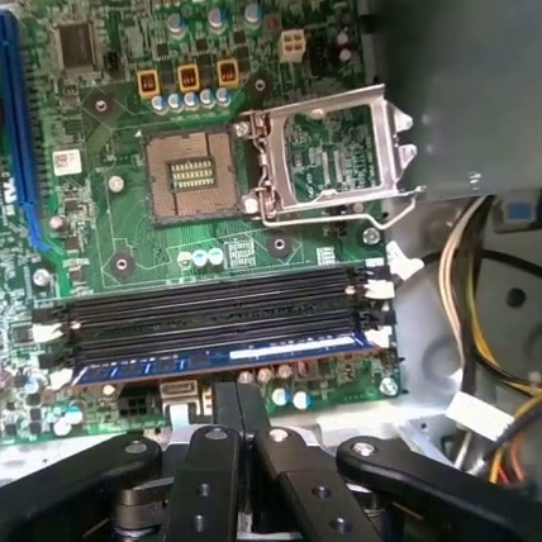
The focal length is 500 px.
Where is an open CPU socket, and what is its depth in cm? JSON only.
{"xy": [189, 172], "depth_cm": 23.5}
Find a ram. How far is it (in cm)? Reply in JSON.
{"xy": [224, 356], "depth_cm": 22.1}
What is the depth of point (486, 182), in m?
0.161
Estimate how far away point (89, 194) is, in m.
0.237
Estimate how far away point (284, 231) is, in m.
0.236
